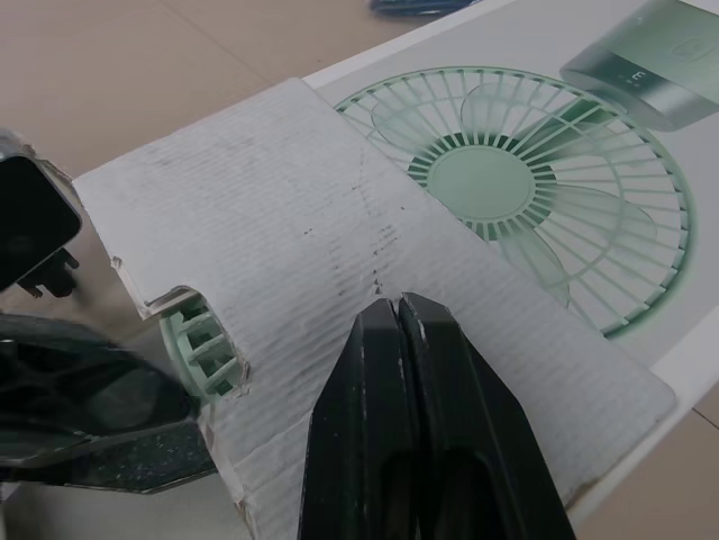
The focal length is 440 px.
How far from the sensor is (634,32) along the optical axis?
0.17 m

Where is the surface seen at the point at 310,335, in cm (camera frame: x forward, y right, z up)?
(10.5, -1.2, -1.5)

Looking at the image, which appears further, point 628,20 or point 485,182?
point 628,20

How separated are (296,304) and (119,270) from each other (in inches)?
1.91

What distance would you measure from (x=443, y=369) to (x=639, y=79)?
0.14 meters

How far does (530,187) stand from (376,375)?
0.280 ft

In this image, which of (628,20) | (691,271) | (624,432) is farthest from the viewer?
(628,20)

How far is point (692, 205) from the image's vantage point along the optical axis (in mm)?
121

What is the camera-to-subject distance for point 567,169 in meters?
0.13

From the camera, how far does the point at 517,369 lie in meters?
0.10

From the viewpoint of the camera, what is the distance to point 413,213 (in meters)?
0.12

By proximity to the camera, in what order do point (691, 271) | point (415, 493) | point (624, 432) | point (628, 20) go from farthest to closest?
point (628, 20), point (691, 271), point (624, 432), point (415, 493)

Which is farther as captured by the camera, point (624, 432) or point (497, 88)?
point (497, 88)

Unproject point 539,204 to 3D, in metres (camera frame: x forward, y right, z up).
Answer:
(0.124, 0.051, 0.019)

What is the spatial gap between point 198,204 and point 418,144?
70 millimetres

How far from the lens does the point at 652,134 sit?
0.14 m

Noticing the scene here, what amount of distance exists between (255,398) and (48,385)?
0.04 metres

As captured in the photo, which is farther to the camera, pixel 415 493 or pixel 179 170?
pixel 179 170

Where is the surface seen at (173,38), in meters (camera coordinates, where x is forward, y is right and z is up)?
(0.350, -0.150, 0.185)

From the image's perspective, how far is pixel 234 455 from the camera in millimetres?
89

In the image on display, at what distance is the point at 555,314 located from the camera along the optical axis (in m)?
0.10

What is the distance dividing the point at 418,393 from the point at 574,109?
0.399 ft

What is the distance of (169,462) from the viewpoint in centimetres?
11.9
